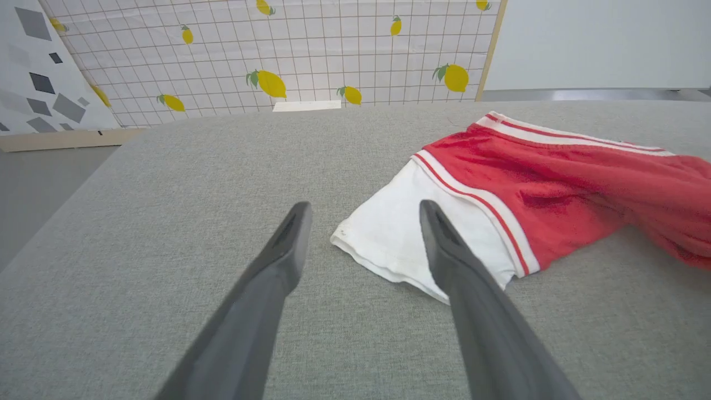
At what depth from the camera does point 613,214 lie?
0.701 ft

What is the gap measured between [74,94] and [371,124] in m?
1.111

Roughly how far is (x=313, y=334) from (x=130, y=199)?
0.246m

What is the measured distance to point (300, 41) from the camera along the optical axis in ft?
2.557

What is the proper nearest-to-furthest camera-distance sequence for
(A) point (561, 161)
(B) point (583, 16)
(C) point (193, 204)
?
(A) point (561, 161) < (C) point (193, 204) < (B) point (583, 16)

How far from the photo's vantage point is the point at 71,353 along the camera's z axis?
16.7 centimetres

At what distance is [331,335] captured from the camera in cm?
17.1

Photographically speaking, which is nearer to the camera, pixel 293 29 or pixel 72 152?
pixel 293 29

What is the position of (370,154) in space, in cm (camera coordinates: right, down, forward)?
(1.7, -3.9, 30.3)

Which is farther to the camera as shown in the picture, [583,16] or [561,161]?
[583,16]

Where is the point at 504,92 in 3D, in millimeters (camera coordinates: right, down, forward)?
(620, -399, 1108)

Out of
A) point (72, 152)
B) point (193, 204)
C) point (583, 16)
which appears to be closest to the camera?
point (193, 204)

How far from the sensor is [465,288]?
0.071 m

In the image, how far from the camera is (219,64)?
815 mm

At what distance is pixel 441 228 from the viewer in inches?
3.60

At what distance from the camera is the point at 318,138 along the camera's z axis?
1.099 ft

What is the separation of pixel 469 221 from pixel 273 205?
0.169 metres

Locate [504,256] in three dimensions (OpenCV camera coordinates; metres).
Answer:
(0.107, 0.049, 0.190)

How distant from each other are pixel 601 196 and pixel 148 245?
38.1 cm

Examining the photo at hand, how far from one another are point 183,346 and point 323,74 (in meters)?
0.823

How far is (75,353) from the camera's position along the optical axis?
0.550ft

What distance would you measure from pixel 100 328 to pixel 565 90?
150.2 cm

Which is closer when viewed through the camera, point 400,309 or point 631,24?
point 400,309
